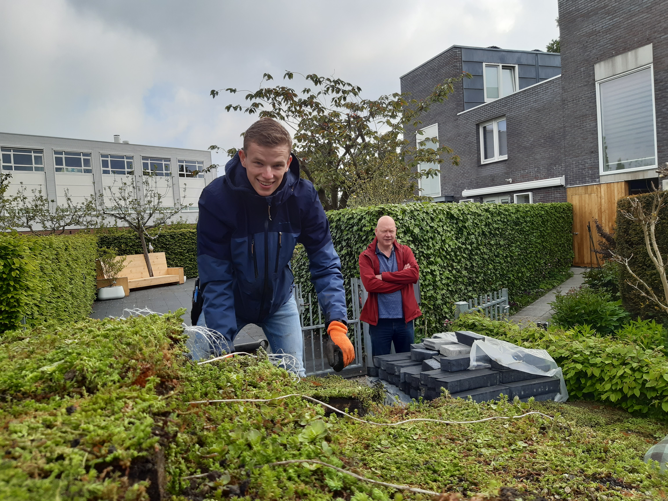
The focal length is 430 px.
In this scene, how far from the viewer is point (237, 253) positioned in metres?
2.82

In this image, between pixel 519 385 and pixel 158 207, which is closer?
pixel 519 385

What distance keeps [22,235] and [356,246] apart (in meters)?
4.49

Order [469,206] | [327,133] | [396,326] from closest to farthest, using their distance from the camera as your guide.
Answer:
[396,326] → [469,206] → [327,133]

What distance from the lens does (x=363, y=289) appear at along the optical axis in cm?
640

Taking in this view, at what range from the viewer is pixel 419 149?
11734 millimetres

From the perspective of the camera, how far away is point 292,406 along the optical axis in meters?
1.66

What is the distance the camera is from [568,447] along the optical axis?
2.16 meters

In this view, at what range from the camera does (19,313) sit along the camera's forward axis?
4395 mm

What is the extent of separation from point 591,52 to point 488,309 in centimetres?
1194

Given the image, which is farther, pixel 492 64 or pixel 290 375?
pixel 492 64

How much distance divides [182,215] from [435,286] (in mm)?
33710

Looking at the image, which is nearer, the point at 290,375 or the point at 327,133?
the point at 290,375

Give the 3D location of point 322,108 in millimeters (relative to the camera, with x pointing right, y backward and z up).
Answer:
(-304, -11266, 3696)

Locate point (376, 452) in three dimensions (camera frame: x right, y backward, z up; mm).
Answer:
(162, -1660, -776)

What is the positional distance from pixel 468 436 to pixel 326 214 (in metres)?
6.69

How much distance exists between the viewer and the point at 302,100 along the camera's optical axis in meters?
11.2

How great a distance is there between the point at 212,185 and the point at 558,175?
647 inches

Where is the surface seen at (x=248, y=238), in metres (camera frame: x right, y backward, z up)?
(-0.56, -2.83, 0.08)

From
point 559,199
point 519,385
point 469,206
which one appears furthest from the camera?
point 559,199

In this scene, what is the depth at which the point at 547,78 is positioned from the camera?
2238 cm

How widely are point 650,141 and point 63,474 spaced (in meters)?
16.3

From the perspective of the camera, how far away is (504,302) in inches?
302
